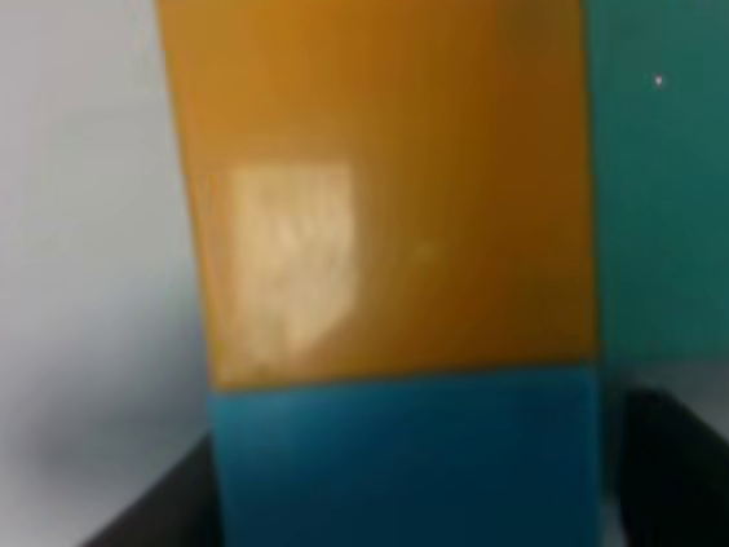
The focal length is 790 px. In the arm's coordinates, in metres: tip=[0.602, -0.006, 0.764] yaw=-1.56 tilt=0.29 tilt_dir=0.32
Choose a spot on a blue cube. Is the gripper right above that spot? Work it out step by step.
Blue cube: pixel (407, 457)
Going straight down, the gripper lands at: (432, 433)
Error right in the image ≈ -0.002 m
Error up in the image ≈ 0.007 m, ignoring height (the point only appears below the landing spot because of the viewpoint)
Image right, in the arm's axes = (cos(yaw), sin(yaw)) = (cos(-1.56), sin(-1.56)) = (0.011, -1.000)
Image up, in the arm's axes = (-sin(yaw), cos(yaw)) = (1.000, 0.011)
Move = error right × image right + error up × image up = -0.002 × (0.011, -1.000) + 0.007 × (1.000, 0.011) = (0.007, 0.002) m
Target = tip + move = (0.602, -0.006) + (0.007, 0.002) = (0.609, -0.004) m
Distance to move = √(0.007² + 0.002²) = 0.007 m
Lined up (within 0.02 m)? 0.007 < 0.02, so yes
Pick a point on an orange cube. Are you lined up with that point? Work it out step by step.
Orange cube: pixel (388, 158)
Going straight down, the gripper lands at: (432, 433)
Error right in the image ≈ -0.004 m
Error up in the image ≈ 0.042 m
Image right, in the arm's axes = (cos(yaw), sin(yaw)) = (cos(-1.56), sin(-1.56)) = (0.011, -1.000)
Image up, in the arm's axes = (-sin(yaw), cos(yaw)) = (1.000, 0.011)
Move = error right × image right + error up × image up = -0.004 × (0.011, -1.000) + 0.042 × (1.000, 0.011) = (0.042, 0.004) m
Target = tip + move = (0.602, -0.006) + (0.042, 0.004) = (0.644, -0.002) m
Distance to move = √(0.042² + 0.004²) = 0.042 m
Lined up (within 0.02 m)? 0.042 ≥ 0.02, so no
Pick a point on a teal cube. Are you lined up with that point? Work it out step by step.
Teal cube: pixel (705, 146)
Going straight down, the gripper lands at: (432, 433)
Error right in the image ≈ 0.032 m
Error up in the image ≈ 0.044 m
Image right, in the arm's axes = (cos(yaw), sin(yaw)) = (cos(-1.56), sin(-1.56)) = (0.011, -1.000)
Image up, in the arm's axes = (-sin(yaw), cos(yaw)) = (1.000, 0.011)
Move = error right × image right + error up × image up = 0.032 × (0.011, -1.000) + 0.044 × (1.000, 0.011) = (0.044, -0.032) m
Target = tip + move = (0.602, -0.006) + (0.044, -0.032) = (0.646, -0.038) m
Distance to move = √(0.044² + (-0.032)²) = 0.054 m
Lined up (within 0.02 m)? 0.054 ≥ 0.02, so no
